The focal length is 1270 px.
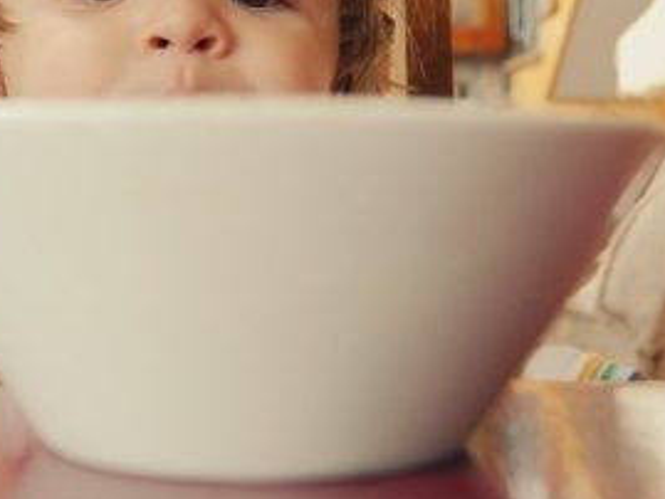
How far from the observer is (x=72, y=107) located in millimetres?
252

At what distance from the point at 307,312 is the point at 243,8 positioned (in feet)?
1.68

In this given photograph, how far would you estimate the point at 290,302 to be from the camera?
0.92 feet

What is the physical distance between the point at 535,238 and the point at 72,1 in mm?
531

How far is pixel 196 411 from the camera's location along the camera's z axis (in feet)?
0.98

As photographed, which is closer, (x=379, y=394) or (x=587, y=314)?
(x=379, y=394)

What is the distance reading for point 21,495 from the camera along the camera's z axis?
0.95 feet

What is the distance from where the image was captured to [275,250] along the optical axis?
27cm

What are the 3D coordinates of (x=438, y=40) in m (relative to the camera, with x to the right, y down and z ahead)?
(0.08, -0.16, 0.99)

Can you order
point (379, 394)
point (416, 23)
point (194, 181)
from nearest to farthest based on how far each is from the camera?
point (194, 181) < point (379, 394) < point (416, 23)

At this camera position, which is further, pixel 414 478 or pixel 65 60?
pixel 65 60

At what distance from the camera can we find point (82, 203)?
0.27 meters

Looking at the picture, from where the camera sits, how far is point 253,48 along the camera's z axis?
75cm

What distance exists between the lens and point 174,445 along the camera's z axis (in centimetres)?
30

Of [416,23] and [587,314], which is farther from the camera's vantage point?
[587,314]

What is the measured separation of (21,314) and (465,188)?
0.11 m

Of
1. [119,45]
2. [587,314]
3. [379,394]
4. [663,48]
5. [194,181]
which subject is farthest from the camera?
[663,48]

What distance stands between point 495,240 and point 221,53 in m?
0.47

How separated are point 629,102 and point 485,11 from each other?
4.11 feet

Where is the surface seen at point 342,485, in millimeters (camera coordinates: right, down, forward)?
(2, 57, 313)

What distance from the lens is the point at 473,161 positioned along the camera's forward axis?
0.27 meters

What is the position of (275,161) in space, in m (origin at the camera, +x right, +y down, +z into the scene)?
(-0.01, -0.02, 0.26)

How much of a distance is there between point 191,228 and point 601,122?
0.09m
